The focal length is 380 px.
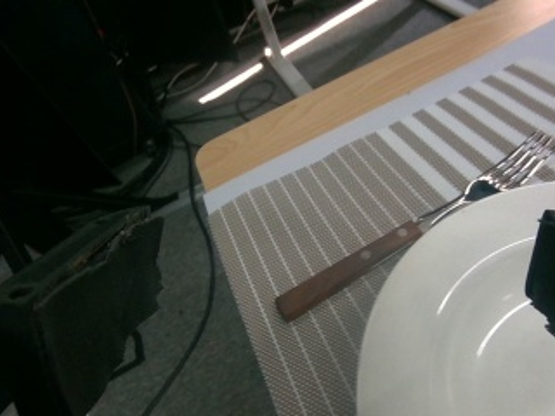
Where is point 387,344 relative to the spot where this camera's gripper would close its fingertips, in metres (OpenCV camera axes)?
(0.031, 0.054, 0.054)

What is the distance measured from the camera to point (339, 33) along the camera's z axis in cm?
162.0

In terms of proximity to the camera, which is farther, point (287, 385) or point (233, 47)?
point (233, 47)

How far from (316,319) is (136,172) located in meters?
1.296

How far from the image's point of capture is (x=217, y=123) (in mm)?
1474

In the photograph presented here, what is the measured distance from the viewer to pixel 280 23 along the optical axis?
1842mm

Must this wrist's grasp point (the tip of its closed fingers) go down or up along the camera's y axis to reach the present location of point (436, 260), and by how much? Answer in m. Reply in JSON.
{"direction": "down", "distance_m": 0.019}

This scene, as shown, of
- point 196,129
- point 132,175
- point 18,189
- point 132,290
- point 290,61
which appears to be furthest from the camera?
point 290,61

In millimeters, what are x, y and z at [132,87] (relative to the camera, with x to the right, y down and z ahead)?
(-483, -405, 1304)

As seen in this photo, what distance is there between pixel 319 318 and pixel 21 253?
1.060 meters

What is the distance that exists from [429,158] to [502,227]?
0.094 metres

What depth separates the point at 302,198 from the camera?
0.911 feet

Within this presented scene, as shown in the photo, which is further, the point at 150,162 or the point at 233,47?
the point at 233,47

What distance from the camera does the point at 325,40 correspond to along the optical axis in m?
1.619

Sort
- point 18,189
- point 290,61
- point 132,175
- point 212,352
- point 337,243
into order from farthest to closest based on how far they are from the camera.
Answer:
point 290,61 > point 132,175 > point 18,189 > point 212,352 > point 337,243

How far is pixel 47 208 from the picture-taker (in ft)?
3.686

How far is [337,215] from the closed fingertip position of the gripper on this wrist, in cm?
14.8

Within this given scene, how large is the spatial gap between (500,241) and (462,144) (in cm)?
10.6

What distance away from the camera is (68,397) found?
6.0 cm

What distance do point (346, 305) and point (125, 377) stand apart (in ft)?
2.934

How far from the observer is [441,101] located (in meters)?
0.299

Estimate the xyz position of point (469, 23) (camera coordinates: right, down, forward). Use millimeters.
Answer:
(206, -198, 387)

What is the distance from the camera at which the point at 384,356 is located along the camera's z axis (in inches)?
6.43

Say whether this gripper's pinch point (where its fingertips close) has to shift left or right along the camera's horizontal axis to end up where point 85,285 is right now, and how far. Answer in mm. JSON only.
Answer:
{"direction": "left", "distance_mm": 51}

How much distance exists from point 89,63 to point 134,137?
24.1 centimetres

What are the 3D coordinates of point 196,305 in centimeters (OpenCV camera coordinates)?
(-20.7, 25.5, 99.6)

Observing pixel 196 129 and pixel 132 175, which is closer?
pixel 132 175
